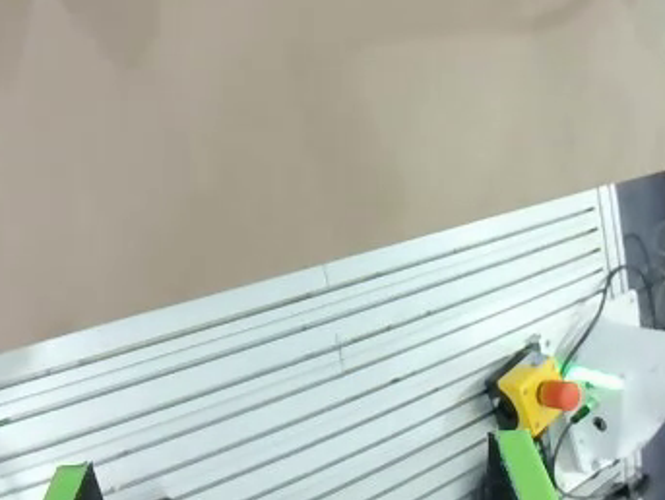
### Say which is more distant from the camera: point 251,97 or point 439,396.
Point 439,396 lies farther out.

### Give the depth of point 363,427 relative to the camera. (Unit: meters)
Somewhere near 0.744 meters.

### Estimate depth: point 367,72. (Unit: meters)
Approximately 0.575 meters.

### Depth to point 278,499, please. (Unit: meters)
I'd say 0.686 meters.

### Need to know if point 4,479 is further from the camera than point 518,117. (yes/no)
no

### distance from point 518,117 to point 251,97? (Unit: meters)
It's about 0.299 meters.

